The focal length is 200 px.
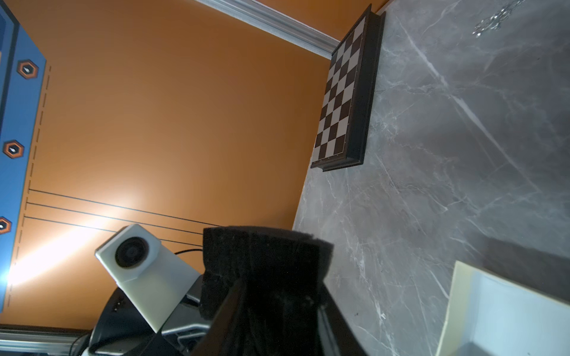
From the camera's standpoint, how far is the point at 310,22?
0.601 metres

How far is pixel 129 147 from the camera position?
1.908 ft

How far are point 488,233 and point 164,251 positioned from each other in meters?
0.293

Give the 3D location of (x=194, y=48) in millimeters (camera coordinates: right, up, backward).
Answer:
(-250, 345, -589)

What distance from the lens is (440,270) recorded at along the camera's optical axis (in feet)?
0.697

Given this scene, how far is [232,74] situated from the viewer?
2.025 feet

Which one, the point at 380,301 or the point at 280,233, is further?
the point at 380,301

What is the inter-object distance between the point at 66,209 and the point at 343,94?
0.797 meters

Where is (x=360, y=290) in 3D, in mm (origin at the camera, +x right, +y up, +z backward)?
(128, -171, -313)

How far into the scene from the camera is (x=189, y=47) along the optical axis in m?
0.586

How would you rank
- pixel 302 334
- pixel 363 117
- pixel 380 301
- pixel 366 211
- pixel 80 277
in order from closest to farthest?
pixel 302 334, pixel 380 301, pixel 366 211, pixel 363 117, pixel 80 277

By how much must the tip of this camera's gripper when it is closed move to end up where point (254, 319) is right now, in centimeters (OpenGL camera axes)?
(-1.1, -0.6, 1.2)

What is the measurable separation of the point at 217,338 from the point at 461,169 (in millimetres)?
271

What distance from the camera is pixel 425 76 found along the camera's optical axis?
0.944ft

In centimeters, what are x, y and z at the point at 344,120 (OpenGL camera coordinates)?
(13.3, 10.0, -40.6)

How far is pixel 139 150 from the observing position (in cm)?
58.7

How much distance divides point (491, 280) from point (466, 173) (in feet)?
0.313

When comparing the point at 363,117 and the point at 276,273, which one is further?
the point at 363,117

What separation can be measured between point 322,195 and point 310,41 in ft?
1.534

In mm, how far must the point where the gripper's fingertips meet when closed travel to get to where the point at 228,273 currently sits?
26

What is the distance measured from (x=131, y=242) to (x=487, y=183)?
0.320 m

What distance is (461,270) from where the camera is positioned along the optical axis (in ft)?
0.557

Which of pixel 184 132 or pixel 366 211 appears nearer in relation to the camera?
pixel 366 211

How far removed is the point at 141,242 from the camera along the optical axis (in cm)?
16.1

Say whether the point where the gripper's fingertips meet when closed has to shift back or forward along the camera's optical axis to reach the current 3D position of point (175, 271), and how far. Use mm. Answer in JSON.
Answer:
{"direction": "forward", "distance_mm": 85}

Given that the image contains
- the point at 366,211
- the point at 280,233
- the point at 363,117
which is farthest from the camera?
the point at 363,117

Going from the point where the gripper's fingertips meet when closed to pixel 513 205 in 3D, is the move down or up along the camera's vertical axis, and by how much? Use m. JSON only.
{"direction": "up", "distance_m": 0.025}
